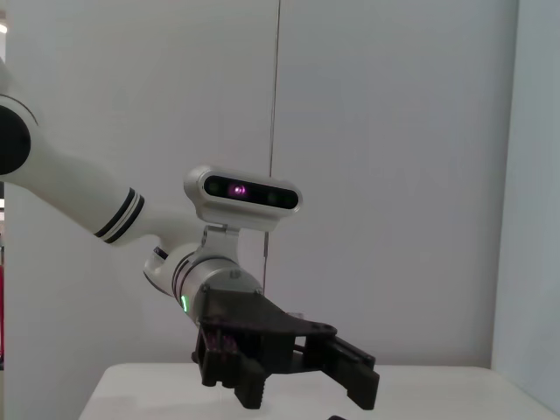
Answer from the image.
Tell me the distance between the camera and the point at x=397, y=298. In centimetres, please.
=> Roughly 79.5 cm
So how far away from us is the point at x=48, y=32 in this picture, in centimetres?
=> Roughly 69.3 cm
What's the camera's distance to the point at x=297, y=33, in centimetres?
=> Roughly 73.4 cm
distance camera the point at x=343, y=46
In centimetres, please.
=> Roughly 74.5 cm
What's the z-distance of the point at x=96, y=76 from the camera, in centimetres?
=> Roughly 70.6 cm
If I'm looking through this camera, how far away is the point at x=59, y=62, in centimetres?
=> Roughly 69.8 cm
